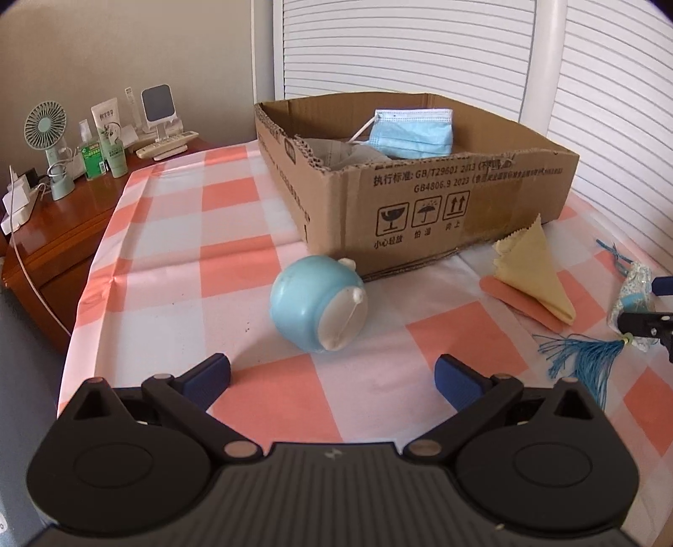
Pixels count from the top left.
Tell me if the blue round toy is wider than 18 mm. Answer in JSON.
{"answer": true}
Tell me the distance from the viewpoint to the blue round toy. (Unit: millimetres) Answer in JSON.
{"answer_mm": 133}
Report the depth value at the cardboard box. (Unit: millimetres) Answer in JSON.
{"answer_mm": 170}
